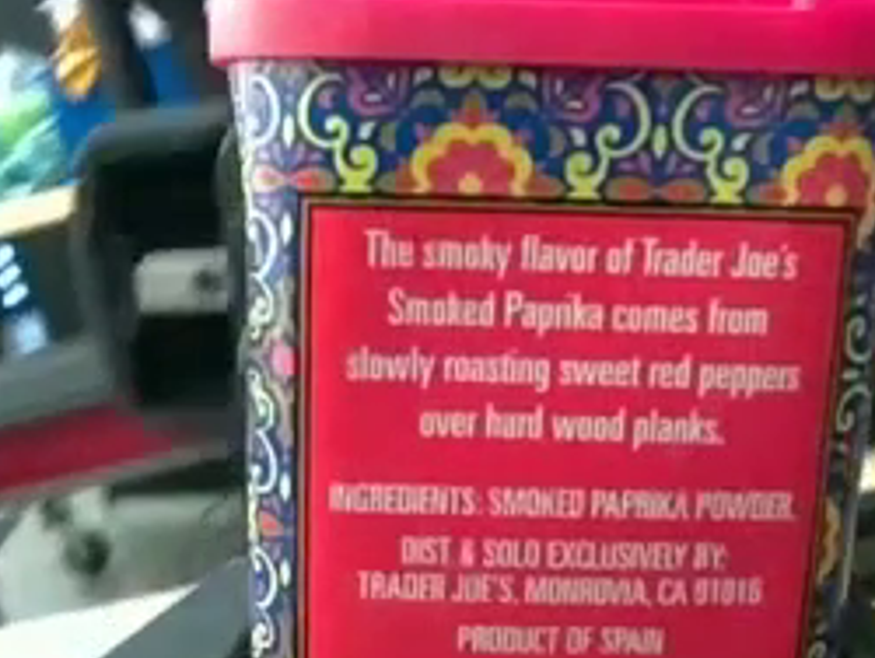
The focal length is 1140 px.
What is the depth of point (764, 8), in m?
0.06
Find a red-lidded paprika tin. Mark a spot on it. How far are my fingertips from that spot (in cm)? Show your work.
Where the fingertips would meet: pixel (510, 626), depth ≈ 11.0 cm
Red-lidded paprika tin: pixel (572, 470), depth ≈ 7.0 cm
Forward = object depth - fingertip depth = 7.0 - 11.0 = -4.0 cm
Right of the fingertips ≈ 0.0 cm
Down from the fingertips ≈ -1.6 cm
Total distance = sqrt(forward^2 + right^2 + down^2) = sqrt((-4.0)^2 + 0.0^2 + (-1.6)^2) = 4.3 cm
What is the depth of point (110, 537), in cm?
308.0
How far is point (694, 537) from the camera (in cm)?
7.2
